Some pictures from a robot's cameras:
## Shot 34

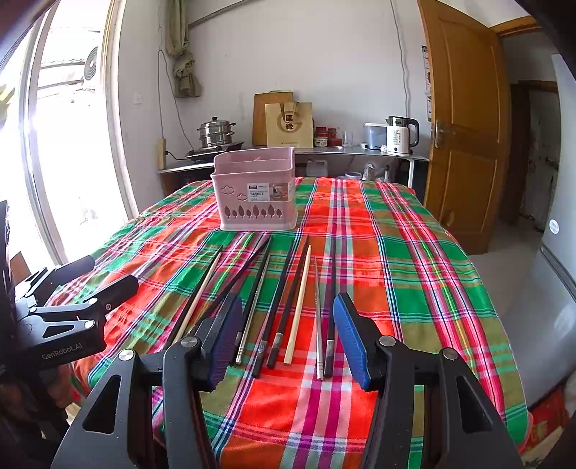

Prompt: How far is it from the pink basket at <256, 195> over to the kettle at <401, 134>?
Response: 111.7 cm

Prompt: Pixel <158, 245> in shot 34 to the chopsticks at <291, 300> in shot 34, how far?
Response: 28.7 cm

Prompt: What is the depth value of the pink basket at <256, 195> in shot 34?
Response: 38.1 cm

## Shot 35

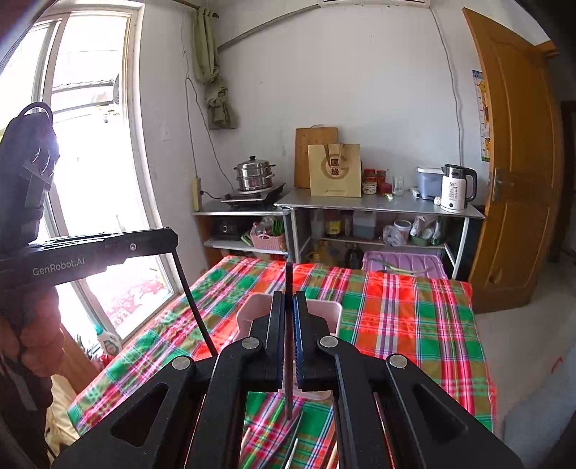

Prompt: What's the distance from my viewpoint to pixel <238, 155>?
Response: 172.9 cm

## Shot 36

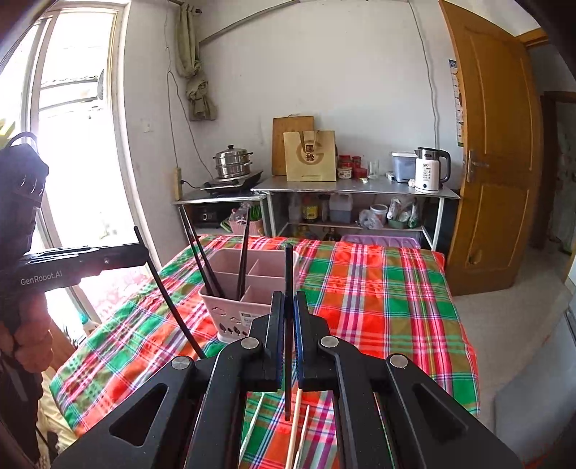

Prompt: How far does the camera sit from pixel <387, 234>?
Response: 143.6 cm

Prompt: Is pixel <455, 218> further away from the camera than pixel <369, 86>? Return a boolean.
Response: false

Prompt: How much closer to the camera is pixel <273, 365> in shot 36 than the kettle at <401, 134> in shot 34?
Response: 100.7 cm

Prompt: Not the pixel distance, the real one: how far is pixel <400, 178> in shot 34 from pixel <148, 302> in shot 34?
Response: 169.2 cm

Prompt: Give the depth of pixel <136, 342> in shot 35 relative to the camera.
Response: 40.1 cm

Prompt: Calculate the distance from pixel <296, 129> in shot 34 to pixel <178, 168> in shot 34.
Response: 85.2 cm

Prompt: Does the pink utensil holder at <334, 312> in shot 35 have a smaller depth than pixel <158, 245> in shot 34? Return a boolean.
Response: true

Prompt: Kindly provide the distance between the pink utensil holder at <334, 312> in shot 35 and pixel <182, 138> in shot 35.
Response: 149.1 cm

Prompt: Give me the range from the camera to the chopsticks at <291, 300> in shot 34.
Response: 24.5 cm

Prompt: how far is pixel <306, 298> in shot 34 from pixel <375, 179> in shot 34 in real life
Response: 150.1 cm

